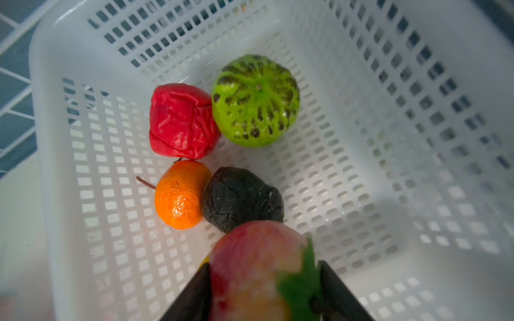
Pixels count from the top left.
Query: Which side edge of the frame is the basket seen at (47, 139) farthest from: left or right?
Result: Right
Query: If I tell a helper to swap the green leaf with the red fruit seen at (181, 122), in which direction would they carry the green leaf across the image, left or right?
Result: Left
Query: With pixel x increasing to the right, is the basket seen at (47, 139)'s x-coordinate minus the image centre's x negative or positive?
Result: Negative
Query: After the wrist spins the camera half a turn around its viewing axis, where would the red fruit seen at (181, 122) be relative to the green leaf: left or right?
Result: Right
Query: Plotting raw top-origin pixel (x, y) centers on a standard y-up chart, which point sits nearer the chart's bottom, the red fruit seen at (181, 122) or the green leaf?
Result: The red fruit
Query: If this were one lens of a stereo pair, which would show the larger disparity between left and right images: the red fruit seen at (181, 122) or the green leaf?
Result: The green leaf
